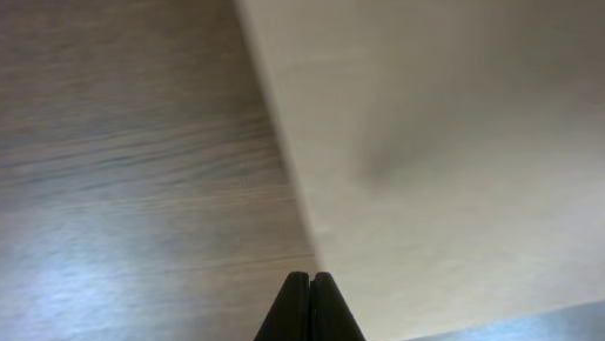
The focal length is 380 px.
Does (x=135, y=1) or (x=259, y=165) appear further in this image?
(x=259, y=165)

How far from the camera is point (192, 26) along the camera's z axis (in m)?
0.19

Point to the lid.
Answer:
(479, 119)

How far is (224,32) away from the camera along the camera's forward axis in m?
0.19

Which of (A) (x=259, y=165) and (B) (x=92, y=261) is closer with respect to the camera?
(A) (x=259, y=165)

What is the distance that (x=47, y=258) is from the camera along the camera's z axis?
24.6 cm

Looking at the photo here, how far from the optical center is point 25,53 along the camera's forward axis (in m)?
0.20

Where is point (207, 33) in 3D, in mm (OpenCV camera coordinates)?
(-49, -70, 195)

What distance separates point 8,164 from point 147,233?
85 mm

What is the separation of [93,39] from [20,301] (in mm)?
183

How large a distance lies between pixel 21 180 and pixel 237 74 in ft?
0.46

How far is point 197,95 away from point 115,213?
0.09m

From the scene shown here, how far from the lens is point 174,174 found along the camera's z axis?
0.23 metres

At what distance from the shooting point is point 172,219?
23.7 cm

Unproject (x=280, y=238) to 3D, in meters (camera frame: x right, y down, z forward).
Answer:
(-0.014, 0.042, 0.243)

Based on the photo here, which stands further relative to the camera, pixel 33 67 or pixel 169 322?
pixel 169 322

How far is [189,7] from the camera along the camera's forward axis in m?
0.19

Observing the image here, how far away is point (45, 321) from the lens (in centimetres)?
26.6
